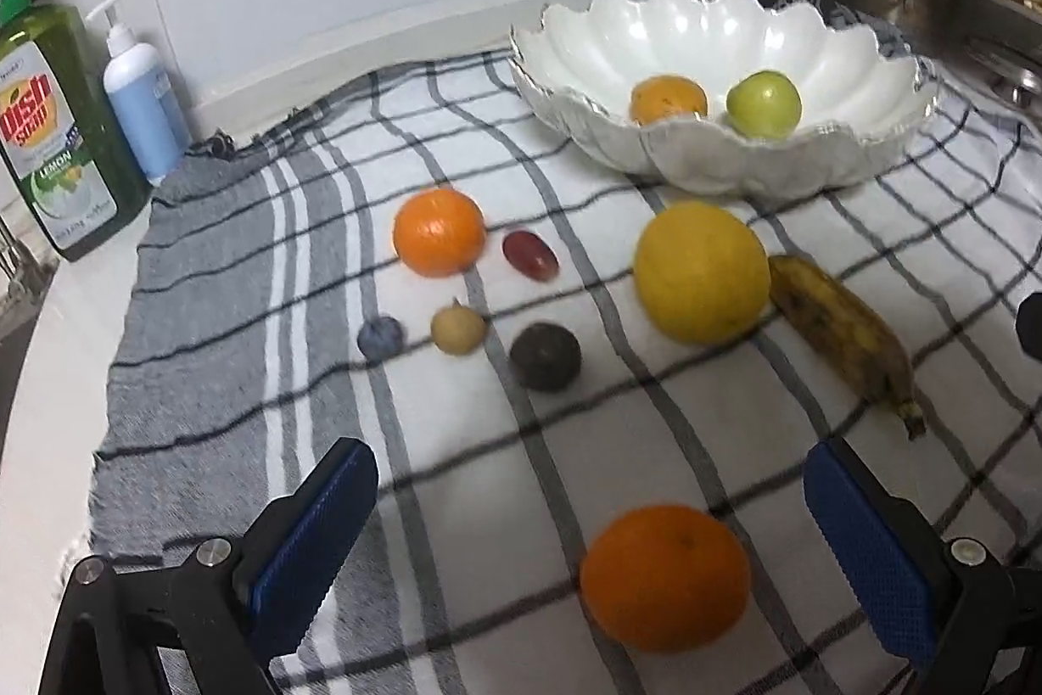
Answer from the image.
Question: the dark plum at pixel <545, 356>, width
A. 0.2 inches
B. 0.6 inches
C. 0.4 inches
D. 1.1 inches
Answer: D.

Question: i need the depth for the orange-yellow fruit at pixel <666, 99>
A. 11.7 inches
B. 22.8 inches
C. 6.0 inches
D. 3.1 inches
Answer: A.

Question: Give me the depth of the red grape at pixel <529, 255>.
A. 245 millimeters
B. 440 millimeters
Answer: A.

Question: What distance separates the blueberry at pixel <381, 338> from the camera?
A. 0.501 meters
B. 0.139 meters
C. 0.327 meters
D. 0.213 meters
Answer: D.

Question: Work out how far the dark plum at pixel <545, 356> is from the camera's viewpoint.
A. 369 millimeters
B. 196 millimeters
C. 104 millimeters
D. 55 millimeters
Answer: B.

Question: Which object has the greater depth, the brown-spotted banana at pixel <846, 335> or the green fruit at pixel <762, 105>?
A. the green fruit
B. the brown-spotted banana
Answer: A.

